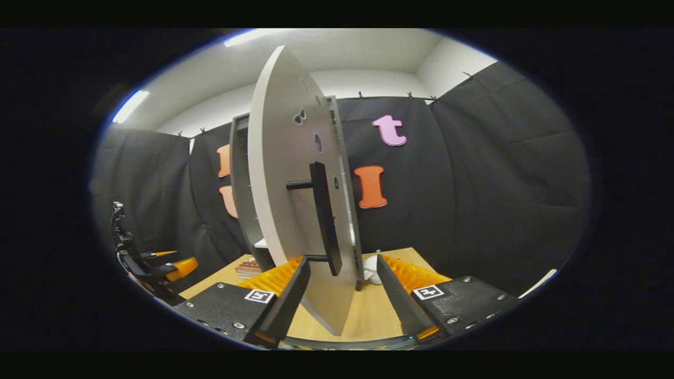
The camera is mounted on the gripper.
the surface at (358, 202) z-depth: 37.0 inches
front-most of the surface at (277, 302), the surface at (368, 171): the surface at (277, 302)
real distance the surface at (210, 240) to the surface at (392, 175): 59.0 inches
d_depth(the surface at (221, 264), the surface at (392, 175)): 5.4 inches
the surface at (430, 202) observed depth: 33.5 inches
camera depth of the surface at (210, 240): 37.8 inches
